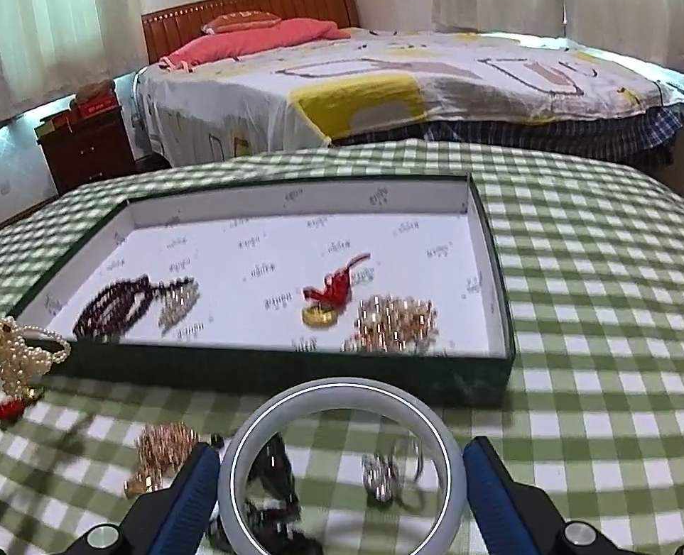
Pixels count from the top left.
| camera depth of pixel <563, 5> | 136.7 centimeters. |
| depth reading for pixel <272, 55> | 160.8 centimeters. |
| Distance (pixel <552, 299>, pixel <671, 529>) | 16.3 centimeters. |
